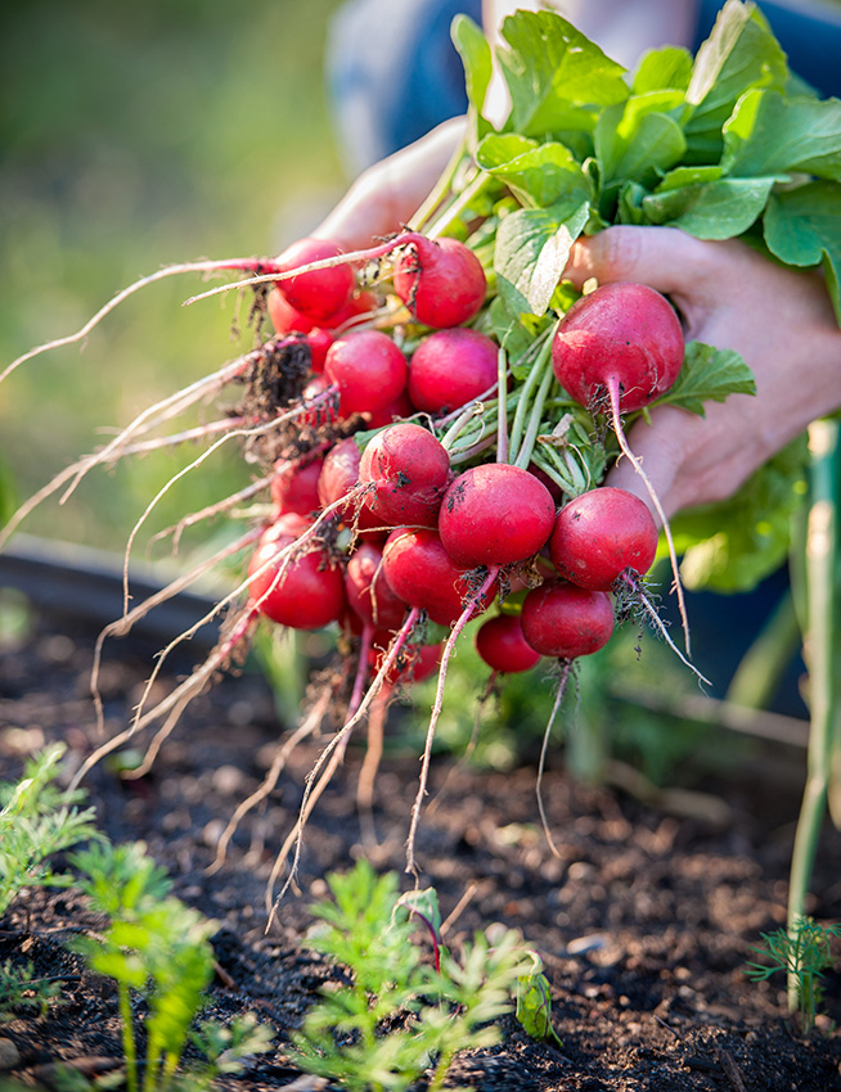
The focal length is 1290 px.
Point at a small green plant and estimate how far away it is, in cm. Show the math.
Pixel: (157, 969)
Opposite edges: (106, 843), (208, 1084)
Span in pixels = sqrt((208 - 106)^2 + (1084 - 843)^2) = 262 px
Actual span: about 6.3 cm
Depth = focal length * actual span / span in pixels = 1290 * 6.3 / 262 = 31.0 cm
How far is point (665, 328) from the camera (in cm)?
36.3
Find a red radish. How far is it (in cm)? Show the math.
Pixel: (624, 368)
Opposite edges: (603, 285), (688, 650)
Span in pixels = sqrt((688 - 603)^2 + (650 - 285)^2) = 375 px
Actual span: about 10.5 cm
Depth = focal length * actual span / span in pixels = 1290 * 10.5 / 375 = 36.1 cm
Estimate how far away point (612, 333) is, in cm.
35.6
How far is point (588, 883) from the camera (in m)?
0.49
